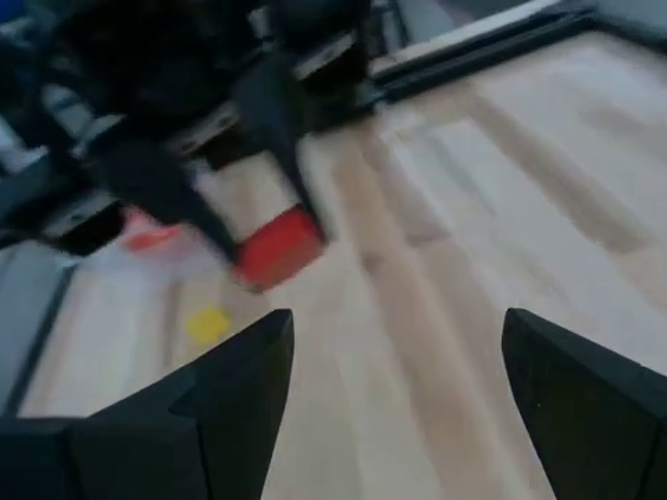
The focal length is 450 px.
The picture puts the point at (496,185) at a depth of 422 millimeters.
Relative to the camera, the point at (462,407) is deeper than the point at (99,70) by 95 millimeters.
The actual distance between the point at (462,407) and the point at (99,70) is close to 262 millimeters.
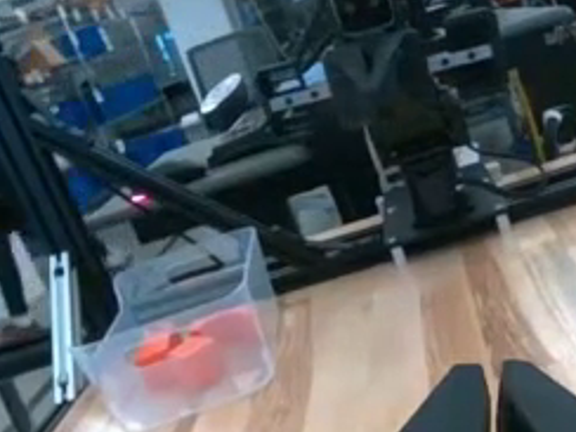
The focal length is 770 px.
The picture puts the point at (315,293) at a depth of 748 millimeters.
Relative to the camera, the point at (60,76) is deeper than the point at (293,411) by 4451 millimeters.
The actual distance between the point at (529,220) and the point at (36,416) is close to 486 millimeters.
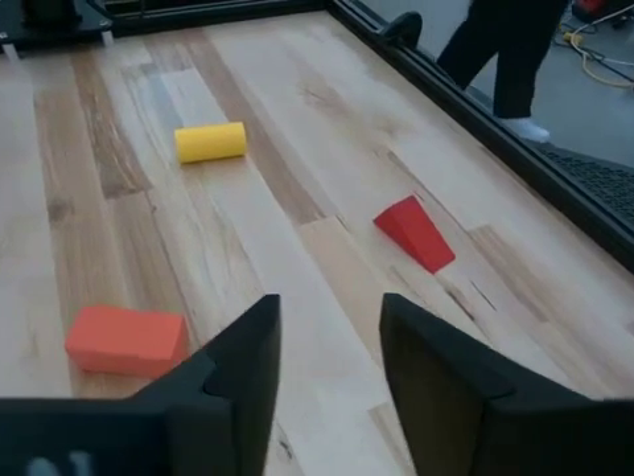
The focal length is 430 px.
The picture puts the point at (602,314) at a depth of 318 millimeters.
The actual distance between the point at (9,374) and the point at (439,323) is close to 266 millimeters.
